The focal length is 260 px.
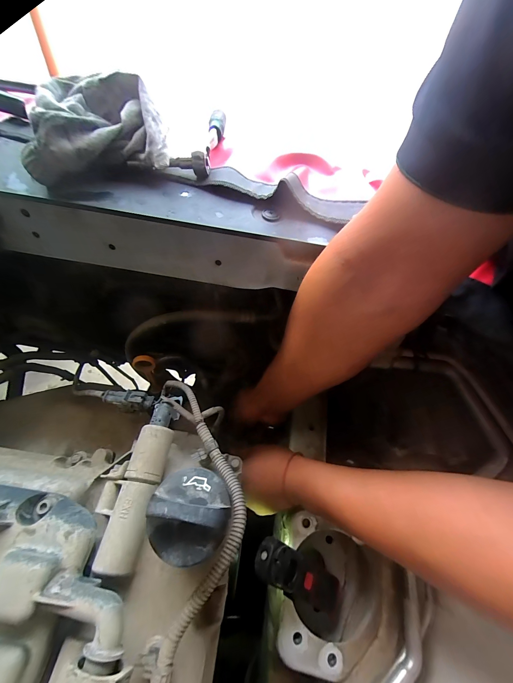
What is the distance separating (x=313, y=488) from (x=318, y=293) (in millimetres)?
212

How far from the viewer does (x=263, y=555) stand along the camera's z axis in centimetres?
29.1

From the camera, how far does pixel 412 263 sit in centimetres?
16.5

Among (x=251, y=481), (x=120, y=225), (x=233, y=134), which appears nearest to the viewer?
(x=120, y=225)

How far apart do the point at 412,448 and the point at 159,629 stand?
30.9 cm

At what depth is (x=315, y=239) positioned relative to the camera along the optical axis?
0.247 metres

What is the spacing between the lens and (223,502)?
18.3 cm

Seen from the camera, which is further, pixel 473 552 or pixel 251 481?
pixel 251 481

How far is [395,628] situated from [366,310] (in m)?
0.380

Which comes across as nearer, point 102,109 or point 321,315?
point 321,315

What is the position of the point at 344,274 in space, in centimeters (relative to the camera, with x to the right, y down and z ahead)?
(6.7, -5.1, 19.8)

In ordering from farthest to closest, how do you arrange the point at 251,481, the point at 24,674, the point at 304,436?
the point at 304,436
the point at 251,481
the point at 24,674

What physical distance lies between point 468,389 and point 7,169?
0.552m

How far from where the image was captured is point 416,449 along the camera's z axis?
0.326 metres

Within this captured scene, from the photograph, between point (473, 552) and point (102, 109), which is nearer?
point (473, 552)

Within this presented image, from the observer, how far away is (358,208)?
0.263m

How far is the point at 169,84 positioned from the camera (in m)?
0.263

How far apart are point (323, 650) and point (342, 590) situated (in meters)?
0.077

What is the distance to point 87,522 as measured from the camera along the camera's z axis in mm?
198

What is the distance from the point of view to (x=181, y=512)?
165 mm

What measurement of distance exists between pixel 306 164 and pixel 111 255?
25.3 cm

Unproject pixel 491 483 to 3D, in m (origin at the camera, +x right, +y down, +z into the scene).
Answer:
(0.179, 0.109, 0.200)

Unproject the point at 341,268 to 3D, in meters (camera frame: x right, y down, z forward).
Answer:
(0.065, -0.056, 0.198)
